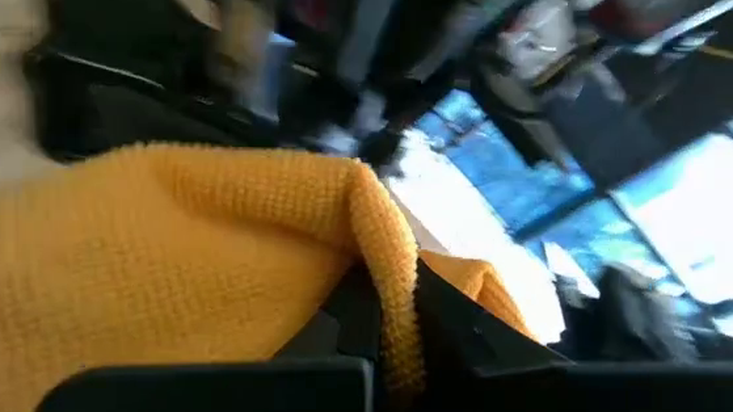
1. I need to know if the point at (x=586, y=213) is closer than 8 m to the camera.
yes
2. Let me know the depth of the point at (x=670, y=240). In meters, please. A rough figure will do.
3.17 m
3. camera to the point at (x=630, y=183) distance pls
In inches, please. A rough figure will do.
122 in
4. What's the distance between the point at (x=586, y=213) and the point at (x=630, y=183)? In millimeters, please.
365 mm
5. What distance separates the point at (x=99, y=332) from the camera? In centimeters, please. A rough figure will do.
9 cm
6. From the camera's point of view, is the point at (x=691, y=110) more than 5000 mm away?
no
